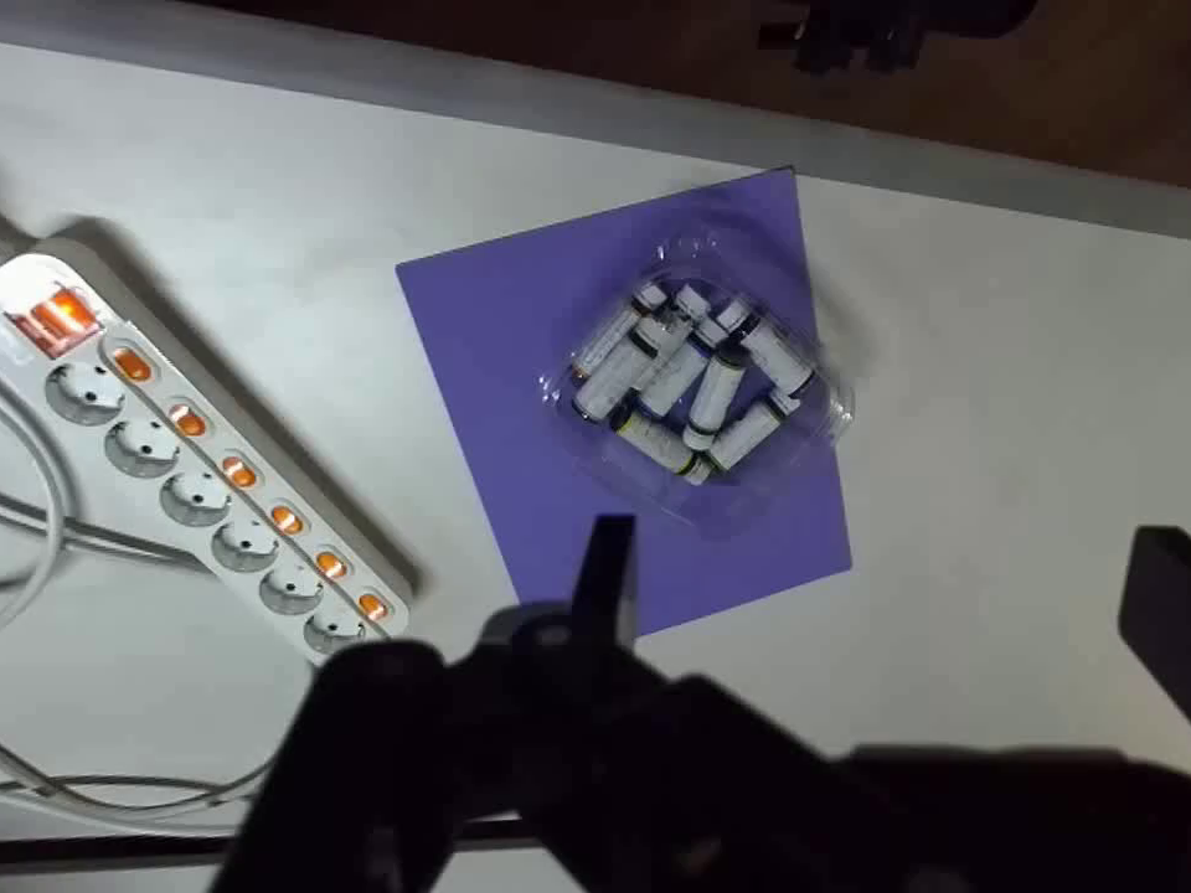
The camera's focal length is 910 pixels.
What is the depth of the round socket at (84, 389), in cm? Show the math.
Actual size ~ 3.5 cm
Edge pixels: (84, 364), (84, 424)
Size in pixels = 424 - 364 = 60 px
Distance = focal length * actual size / size in pixels = 910 * 3.5 / 60 = 53.1 cm
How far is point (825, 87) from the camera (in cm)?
149.5
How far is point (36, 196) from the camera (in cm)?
49.5
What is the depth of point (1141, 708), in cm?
92.3
